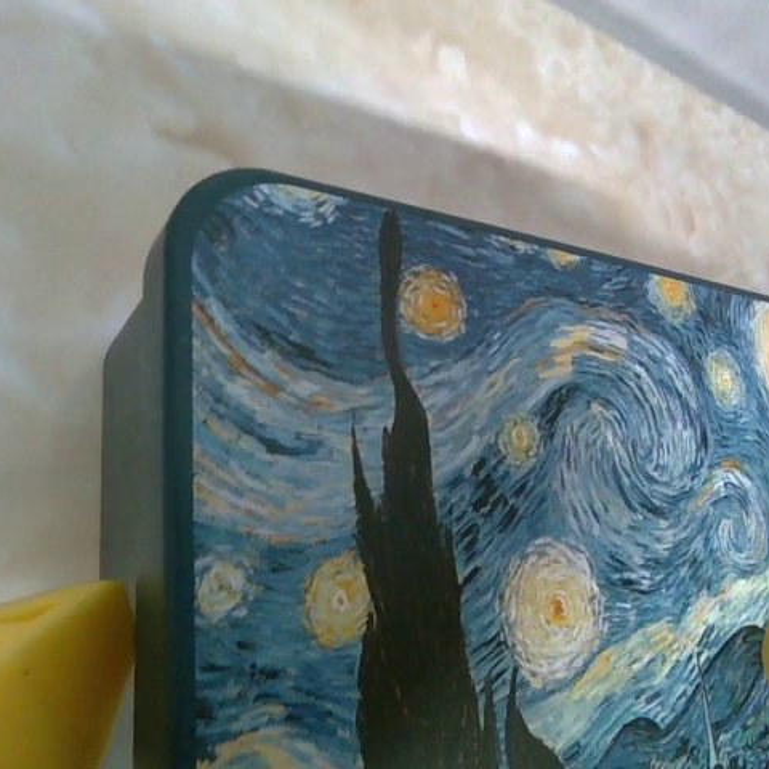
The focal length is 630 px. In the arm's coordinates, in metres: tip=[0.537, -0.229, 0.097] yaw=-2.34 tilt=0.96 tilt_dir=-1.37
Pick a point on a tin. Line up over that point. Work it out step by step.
Tin: pixel (507, 513)
Going straight down, the gripper lands at: (450, 619)
Offset right in the picture ~ 0.011 m
Offset up in the picture ~ 0.016 m
Picture right, in the arm's axes = (cos(yaw), sin(yaw)) = (cos(-2.34), sin(-2.34)) = (-0.696, -0.718)
Picture up, in the arm's axes = (-sin(yaw), cos(yaw)) = (0.718, -0.696)
Move = offset right * picture right + offset up * picture up = 0.011 * (-0.696, -0.718) + 0.016 * (0.718, -0.696) = (0.004, -0.019) m
New position = tip + move = (0.537, -0.229) + (0.004, -0.019) = (0.541, -0.248) m
Length of the move = sqrt(0.004**2 + (-0.019)**2) = 0.019 m
Lined up before moving (within 0.02 m)? 0.019 < 0.02, so yes
